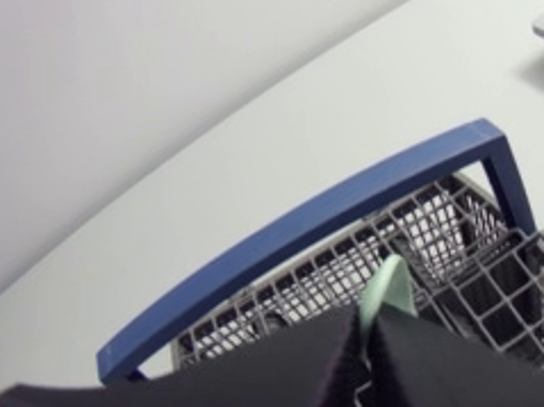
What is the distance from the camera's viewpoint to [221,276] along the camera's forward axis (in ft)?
0.67

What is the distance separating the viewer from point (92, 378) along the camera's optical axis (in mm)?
505

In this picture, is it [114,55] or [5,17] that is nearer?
[5,17]

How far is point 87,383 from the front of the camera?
50.4cm

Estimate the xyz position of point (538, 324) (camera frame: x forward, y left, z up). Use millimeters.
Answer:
(231, -132, -63)

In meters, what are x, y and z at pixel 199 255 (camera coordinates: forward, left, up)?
(0.551, 0.079, -0.056)

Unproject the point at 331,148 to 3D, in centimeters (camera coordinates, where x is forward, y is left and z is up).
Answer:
(56.8, -6.5, 6.1)

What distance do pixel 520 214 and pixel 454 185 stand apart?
0.08m

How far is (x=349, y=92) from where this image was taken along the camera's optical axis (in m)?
0.62

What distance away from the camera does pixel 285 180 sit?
1.856 ft

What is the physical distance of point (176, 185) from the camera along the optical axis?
656 millimetres

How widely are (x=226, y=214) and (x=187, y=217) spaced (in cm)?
5.8

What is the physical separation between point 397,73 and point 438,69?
0.173 feet

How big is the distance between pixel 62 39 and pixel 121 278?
296 millimetres

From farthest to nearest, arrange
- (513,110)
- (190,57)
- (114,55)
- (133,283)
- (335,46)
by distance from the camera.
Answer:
(335,46)
(190,57)
(114,55)
(133,283)
(513,110)

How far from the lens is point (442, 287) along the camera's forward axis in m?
0.26

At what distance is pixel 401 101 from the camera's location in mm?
568

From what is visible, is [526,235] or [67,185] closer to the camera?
[526,235]

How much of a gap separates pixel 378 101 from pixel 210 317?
0.36 m

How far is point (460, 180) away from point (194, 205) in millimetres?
371

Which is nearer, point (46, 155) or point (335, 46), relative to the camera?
point (46, 155)

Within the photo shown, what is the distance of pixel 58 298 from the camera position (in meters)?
0.62

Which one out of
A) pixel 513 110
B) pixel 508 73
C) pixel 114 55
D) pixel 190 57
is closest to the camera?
pixel 513 110
